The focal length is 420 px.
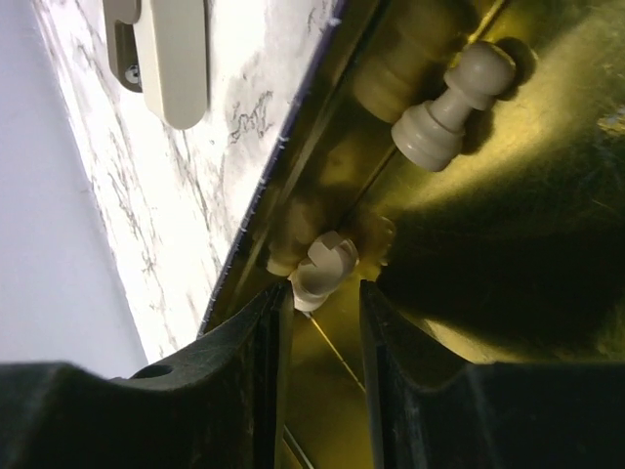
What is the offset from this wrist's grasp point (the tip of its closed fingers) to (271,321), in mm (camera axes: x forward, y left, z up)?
(-41, 15, -2)

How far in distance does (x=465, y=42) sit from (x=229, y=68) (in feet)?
0.357

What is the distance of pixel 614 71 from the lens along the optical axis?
0.073 m

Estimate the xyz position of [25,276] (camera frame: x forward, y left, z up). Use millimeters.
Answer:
(444, 289, -42)

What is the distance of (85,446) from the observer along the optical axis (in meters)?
0.037

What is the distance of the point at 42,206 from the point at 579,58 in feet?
1.536

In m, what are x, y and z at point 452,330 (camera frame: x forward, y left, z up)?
(0.130, -0.044, -0.030)

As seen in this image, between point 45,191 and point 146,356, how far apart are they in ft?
0.852

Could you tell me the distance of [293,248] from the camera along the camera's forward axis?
0.140 metres

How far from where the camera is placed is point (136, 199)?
0.336 m

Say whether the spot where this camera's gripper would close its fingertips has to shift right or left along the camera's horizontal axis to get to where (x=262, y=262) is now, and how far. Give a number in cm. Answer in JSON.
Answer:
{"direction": "left", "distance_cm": 2.1}

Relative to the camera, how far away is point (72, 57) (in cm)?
31.6

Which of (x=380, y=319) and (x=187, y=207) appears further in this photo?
(x=187, y=207)

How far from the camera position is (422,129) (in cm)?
9.1

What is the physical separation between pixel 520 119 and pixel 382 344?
57 mm

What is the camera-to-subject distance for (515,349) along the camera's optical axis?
0.372ft

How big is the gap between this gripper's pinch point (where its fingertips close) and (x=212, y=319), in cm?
4.2

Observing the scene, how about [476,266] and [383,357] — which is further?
[476,266]

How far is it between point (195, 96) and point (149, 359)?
47.6 cm

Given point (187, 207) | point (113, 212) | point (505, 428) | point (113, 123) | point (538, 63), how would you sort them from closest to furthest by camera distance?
point (505, 428) < point (538, 63) < point (187, 207) < point (113, 123) < point (113, 212)

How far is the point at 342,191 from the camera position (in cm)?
12.8

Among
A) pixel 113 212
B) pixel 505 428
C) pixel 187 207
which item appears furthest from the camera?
pixel 113 212

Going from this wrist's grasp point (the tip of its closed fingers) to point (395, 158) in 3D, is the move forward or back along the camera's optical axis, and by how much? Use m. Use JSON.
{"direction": "back", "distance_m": 0.029}

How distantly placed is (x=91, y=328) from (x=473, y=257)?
0.523m

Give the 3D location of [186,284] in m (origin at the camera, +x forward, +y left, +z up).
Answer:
(0.322, 0.093, -0.037)

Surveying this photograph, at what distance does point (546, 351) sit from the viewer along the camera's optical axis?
106 mm

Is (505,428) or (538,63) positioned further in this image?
(538,63)
